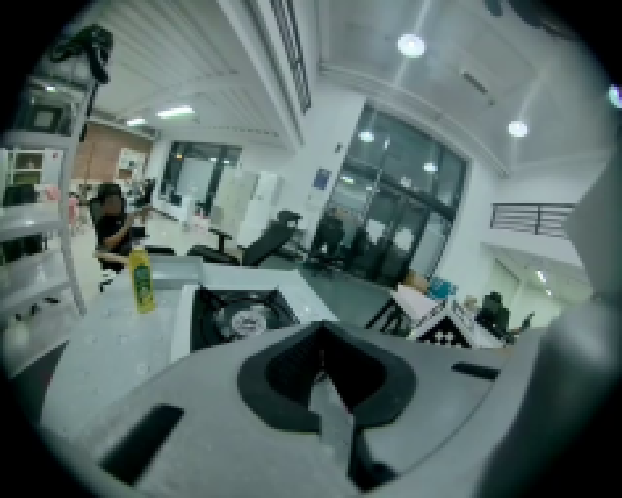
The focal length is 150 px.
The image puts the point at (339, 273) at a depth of 3.4 m.
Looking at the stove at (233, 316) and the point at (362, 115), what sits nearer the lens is the stove at (233, 316).
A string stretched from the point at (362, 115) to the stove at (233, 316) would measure 4.7 m.
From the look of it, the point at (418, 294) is 1.2 m from the camera.
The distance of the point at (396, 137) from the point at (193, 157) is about 5.9 m.
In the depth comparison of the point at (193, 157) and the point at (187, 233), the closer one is the point at (187, 233).
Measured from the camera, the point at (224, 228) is 2.9 m away.
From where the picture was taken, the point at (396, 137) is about 3.0 m away.
